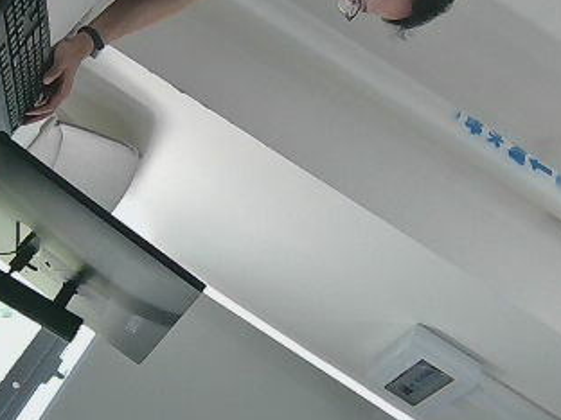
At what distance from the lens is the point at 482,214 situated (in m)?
2.548

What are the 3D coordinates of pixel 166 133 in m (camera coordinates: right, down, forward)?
(-0.344, -0.231, 2.506)

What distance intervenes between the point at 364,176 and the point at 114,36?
1075mm

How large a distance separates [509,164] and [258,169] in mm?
732

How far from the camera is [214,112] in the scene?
2380 millimetres

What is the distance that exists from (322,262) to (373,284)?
166mm

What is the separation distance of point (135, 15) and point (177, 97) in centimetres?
81.8

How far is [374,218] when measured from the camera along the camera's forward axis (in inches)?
95.21

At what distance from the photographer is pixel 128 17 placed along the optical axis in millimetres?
1572

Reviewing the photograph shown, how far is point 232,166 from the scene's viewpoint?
2.498m

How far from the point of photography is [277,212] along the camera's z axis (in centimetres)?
255.6

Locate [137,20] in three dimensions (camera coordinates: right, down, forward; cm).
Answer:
(-27.3, -36.4, 158.9)

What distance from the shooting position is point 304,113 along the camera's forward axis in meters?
2.495

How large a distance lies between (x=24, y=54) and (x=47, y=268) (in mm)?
345

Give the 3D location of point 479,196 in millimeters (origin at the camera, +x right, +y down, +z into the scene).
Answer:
(584, -39, 2572)

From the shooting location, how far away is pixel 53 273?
1.232 m

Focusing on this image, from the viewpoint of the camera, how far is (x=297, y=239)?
8.571ft

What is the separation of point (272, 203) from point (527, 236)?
0.756m
